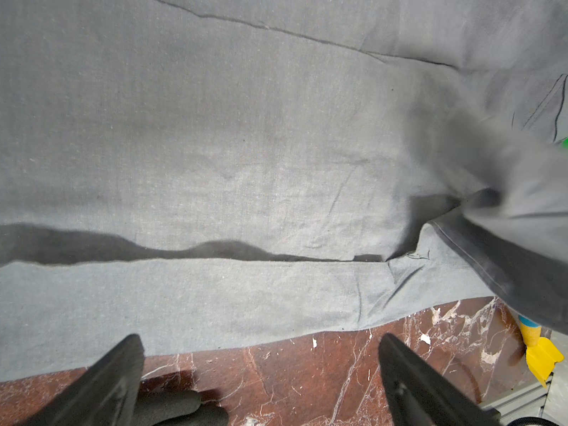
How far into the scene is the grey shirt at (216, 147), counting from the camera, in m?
roughly 0.178 meters
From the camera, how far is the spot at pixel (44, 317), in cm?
roughly 14.6 centimeters
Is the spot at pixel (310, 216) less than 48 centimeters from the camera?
yes
